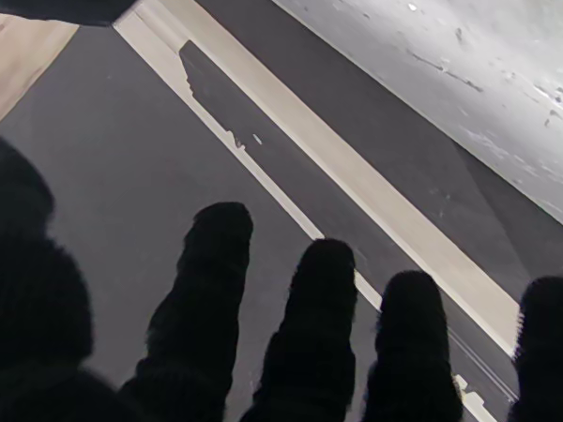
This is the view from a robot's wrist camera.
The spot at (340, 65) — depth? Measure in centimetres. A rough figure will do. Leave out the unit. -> 48
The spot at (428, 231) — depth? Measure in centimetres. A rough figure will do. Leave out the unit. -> 49
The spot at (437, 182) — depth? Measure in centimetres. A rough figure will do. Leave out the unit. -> 48
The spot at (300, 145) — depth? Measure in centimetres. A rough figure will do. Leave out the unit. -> 52
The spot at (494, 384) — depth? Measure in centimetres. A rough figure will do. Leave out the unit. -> 48
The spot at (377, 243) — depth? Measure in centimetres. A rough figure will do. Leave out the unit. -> 50
